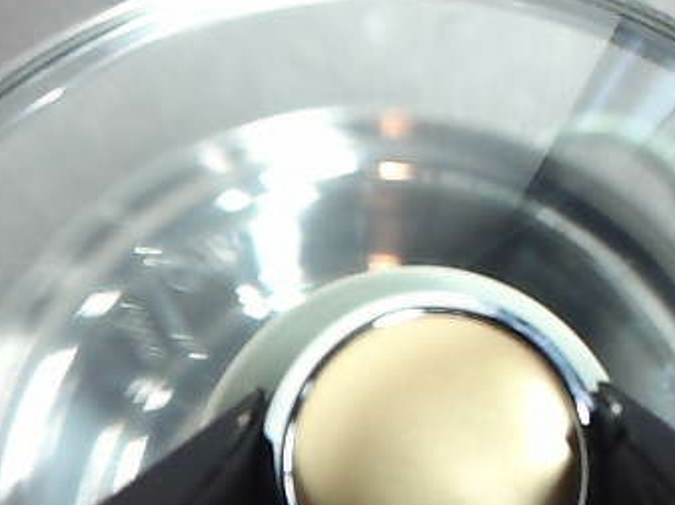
Less than 10 centimeters between the lens and the spot at (270, 348)?
A. Yes
B. No
B
Depth reading at the spot at (286, 422)?
A. 19.6 centimeters
B. 11.1 centimeters
B
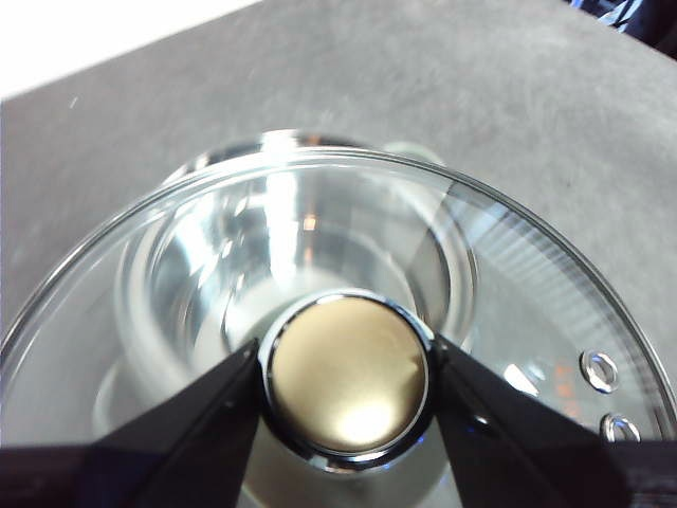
Less than 20 centimeters between the lens and the spot at (551, 417)?
A. No
B. Yes
B
Depth reading at the spot at (327, 312)?
A. 2.0 centimeters
B. 11.3 centimeters
C. 6.3 centimeters
D. 3.5 centimeters
B
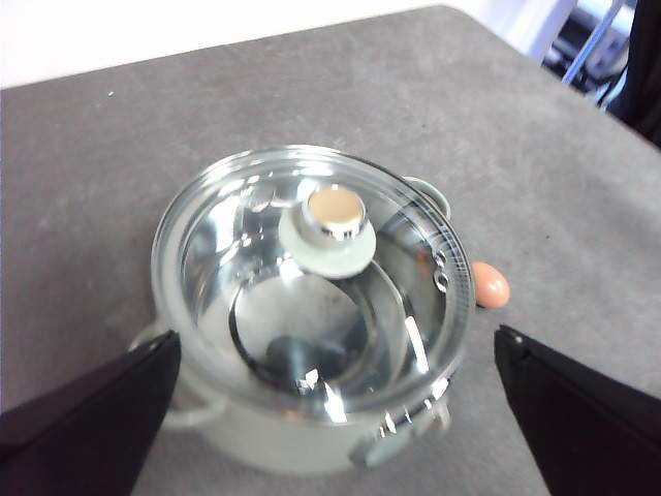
Less than 100 centimeters between the lens and the spot at (183, 41)?
A. Yes
B. No
A
Depth reading at the spot at (92, 322)?
A. 4.4 centimeters
B. 9.4 centimeters
C. 20.1 centimeters
D. 43.2 centimeters
D
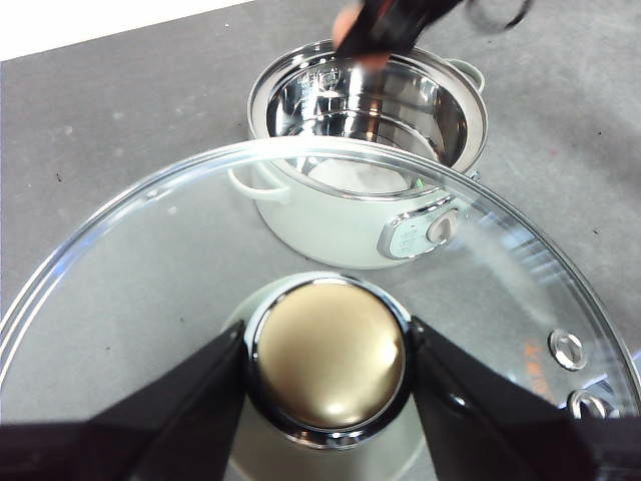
Less than 18 centimeters between the lens and the spot at (363, 404)?
A. No
B. Yes
B
Depth reading at the spot at (134, 255)?
A. 50.6 centimeters
B. 73.5 centimeters
C. 34.8 centimeters
D. 106.9 centimeters
A
